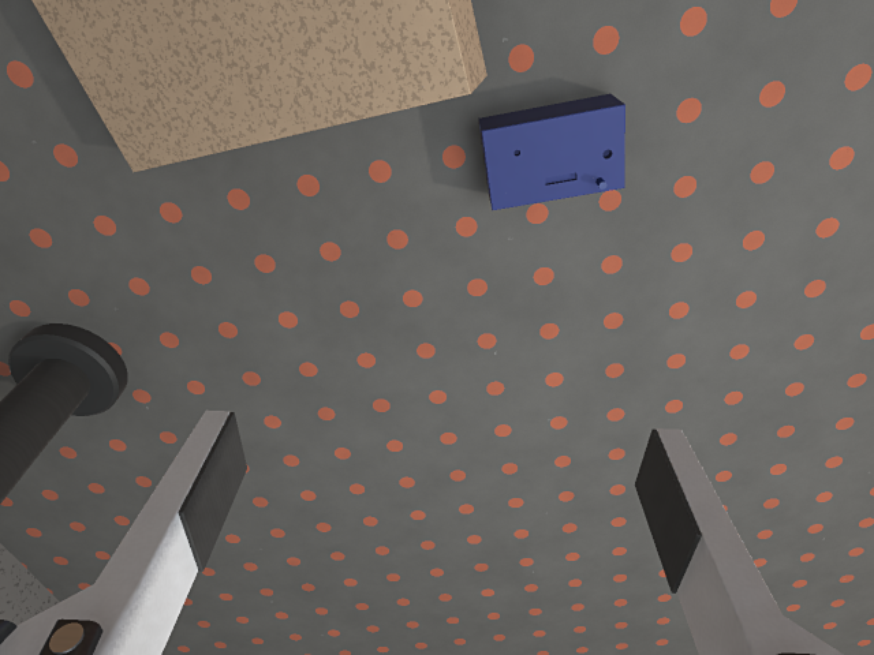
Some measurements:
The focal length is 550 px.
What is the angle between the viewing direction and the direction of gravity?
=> 33 degrees.
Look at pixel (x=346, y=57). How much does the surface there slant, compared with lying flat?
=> 17 degrees.
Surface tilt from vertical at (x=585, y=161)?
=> 90 degrees.
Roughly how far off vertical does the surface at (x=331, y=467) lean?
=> 90 degrees.
